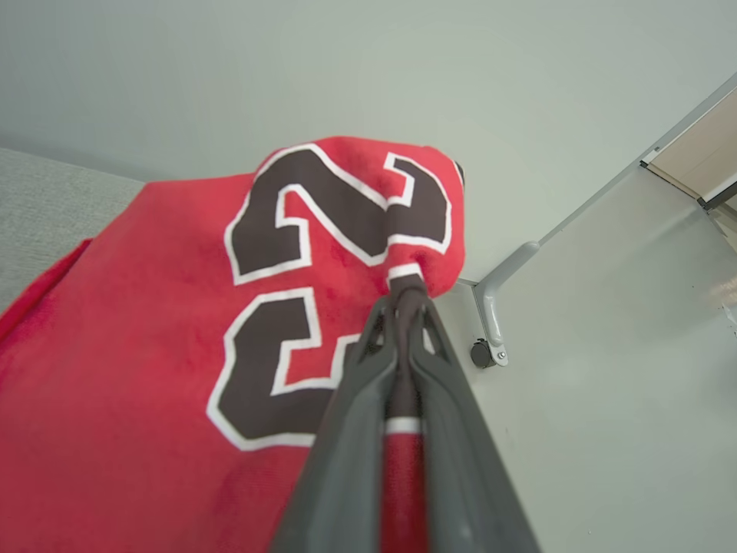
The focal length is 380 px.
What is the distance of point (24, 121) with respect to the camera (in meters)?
0.485

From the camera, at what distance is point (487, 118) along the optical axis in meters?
0.534

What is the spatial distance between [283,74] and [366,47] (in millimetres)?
106

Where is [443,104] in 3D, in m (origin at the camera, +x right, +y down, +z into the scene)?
(0.103, -0.237, 0.512)

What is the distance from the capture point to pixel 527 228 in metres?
0.735

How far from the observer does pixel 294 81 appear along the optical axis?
472 mm

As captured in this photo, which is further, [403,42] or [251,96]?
[251,96]

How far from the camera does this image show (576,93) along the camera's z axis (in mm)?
510

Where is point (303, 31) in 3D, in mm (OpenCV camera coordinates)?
(-74, -278, 428)

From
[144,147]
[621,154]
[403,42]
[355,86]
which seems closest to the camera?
[403,42]

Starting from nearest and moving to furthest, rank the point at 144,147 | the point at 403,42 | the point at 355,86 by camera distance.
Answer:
1. the point at 403,42
2. the point at 355,86
3. the point at 144,147

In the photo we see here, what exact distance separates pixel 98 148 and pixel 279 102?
0.259m

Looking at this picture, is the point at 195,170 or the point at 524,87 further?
the point at 195,170

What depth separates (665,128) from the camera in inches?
22.20

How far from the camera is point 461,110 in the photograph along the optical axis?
521 millimetres

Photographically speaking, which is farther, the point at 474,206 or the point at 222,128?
the point at 474,206

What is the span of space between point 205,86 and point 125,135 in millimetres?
140

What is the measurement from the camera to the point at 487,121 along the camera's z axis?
0.539 m

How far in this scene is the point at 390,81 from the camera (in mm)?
482

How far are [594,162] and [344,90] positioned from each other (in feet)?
1.422

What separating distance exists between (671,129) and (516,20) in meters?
0.342

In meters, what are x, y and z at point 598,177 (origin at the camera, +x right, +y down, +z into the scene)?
(0.404, -0.174, 0.640)

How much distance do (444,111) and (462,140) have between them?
60mm
